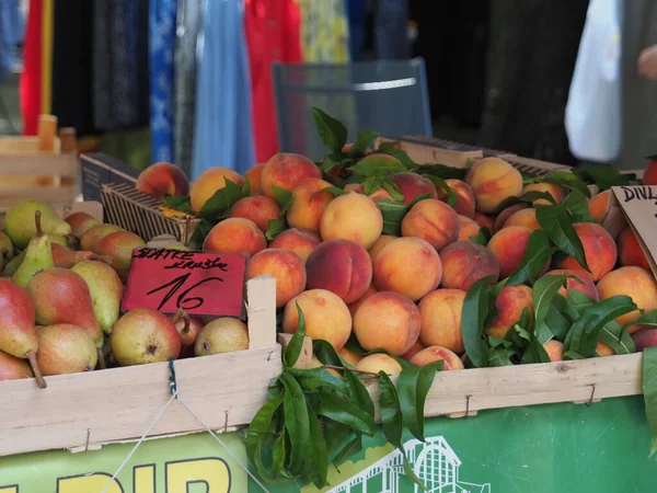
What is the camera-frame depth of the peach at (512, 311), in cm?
195.7
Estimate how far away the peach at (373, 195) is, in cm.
210.8
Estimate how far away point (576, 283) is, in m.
1.984
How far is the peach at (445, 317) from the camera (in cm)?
195.6
